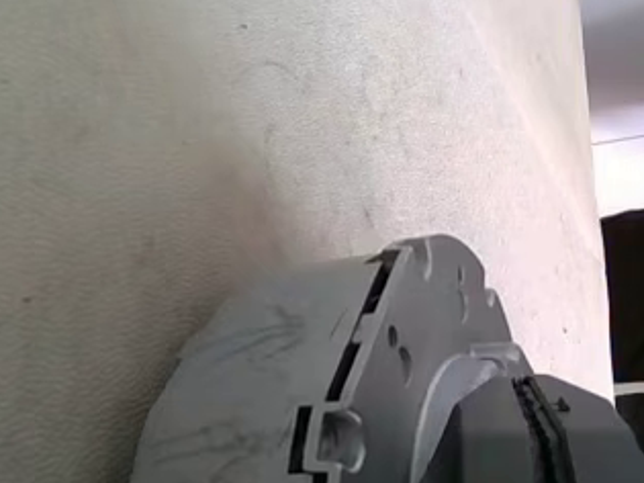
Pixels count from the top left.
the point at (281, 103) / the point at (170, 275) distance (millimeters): 48
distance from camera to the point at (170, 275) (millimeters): 108
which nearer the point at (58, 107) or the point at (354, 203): point at (58, 107)
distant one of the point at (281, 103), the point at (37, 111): point at (281, 103)
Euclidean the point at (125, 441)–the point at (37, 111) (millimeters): 37
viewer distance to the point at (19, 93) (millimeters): 91
